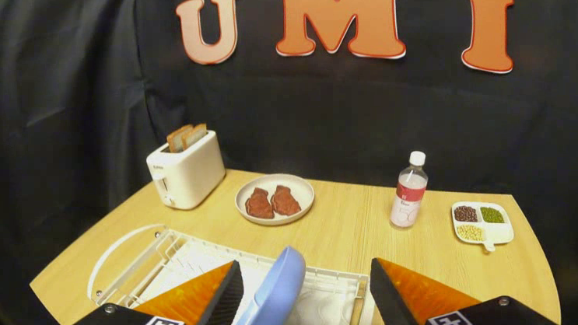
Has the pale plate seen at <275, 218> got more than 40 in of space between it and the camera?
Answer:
no
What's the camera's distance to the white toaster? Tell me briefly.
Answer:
The white toaster sits about 21.8 in away.
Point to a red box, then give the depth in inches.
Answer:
I can't spot any red box.
